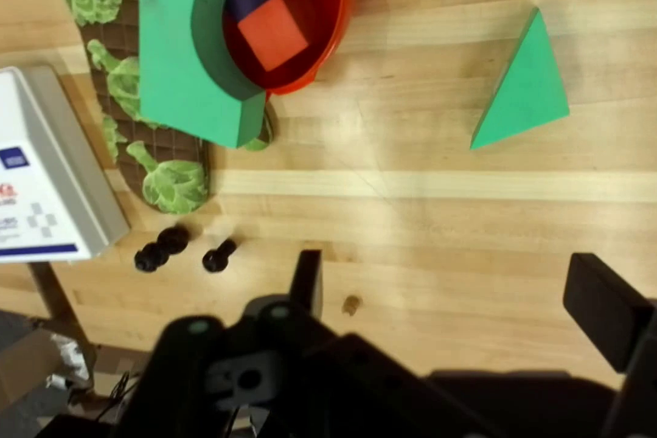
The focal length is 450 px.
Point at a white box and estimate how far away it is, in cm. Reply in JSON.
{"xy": [33, 171], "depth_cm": 45.4}
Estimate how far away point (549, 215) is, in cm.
38.7
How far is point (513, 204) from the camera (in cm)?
39.2
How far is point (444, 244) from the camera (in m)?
0.431
